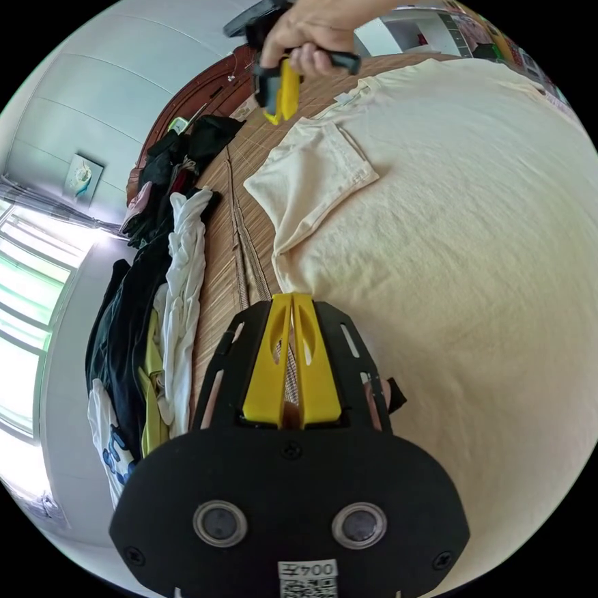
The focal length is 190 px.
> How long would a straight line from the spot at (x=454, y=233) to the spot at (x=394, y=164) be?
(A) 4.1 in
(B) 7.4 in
(A)
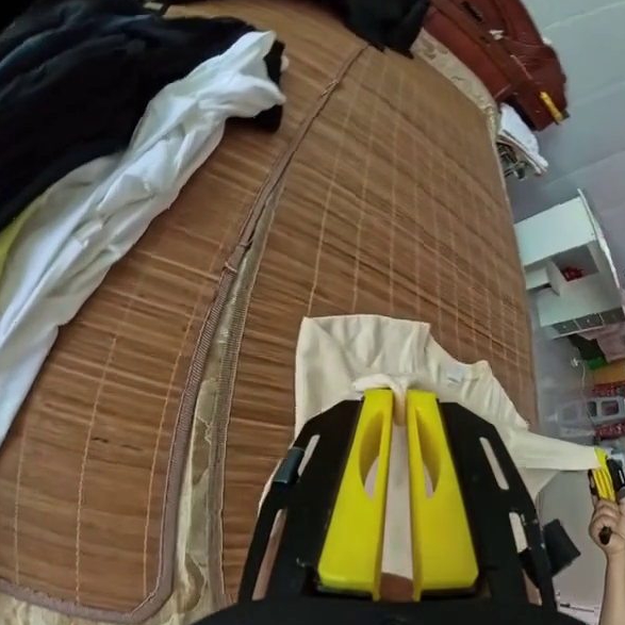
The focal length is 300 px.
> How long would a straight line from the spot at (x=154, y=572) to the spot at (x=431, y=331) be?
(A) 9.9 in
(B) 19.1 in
(B)
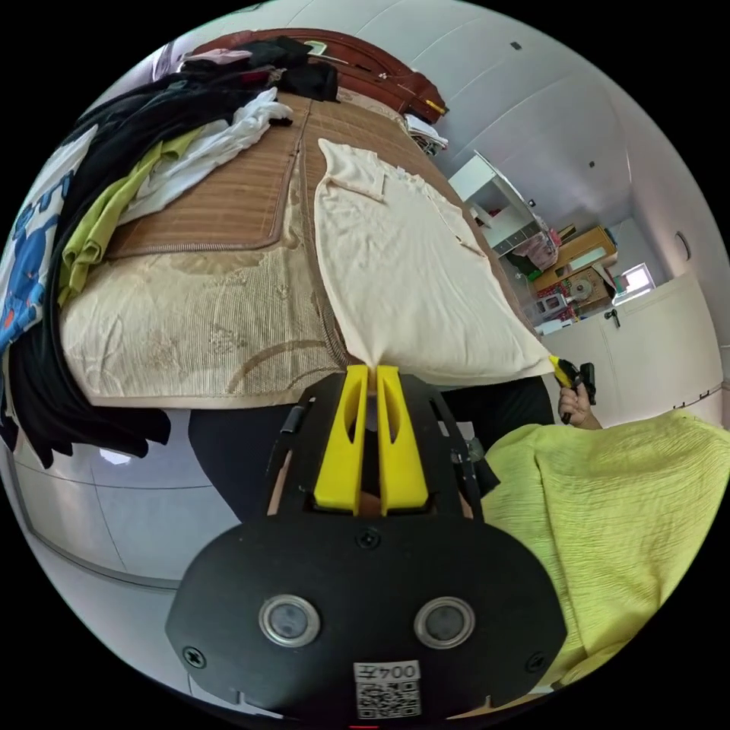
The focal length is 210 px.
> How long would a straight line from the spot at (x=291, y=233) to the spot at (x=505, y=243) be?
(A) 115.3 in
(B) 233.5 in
(A)
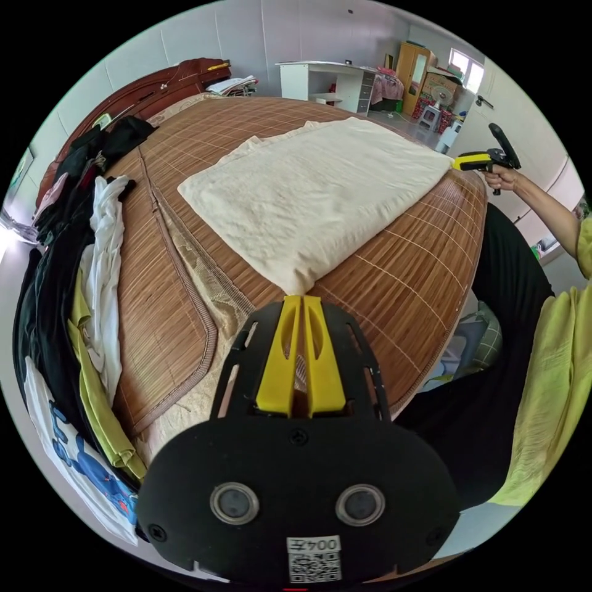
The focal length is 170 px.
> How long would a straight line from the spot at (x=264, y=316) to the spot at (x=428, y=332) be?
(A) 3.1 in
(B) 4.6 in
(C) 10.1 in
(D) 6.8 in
(D)
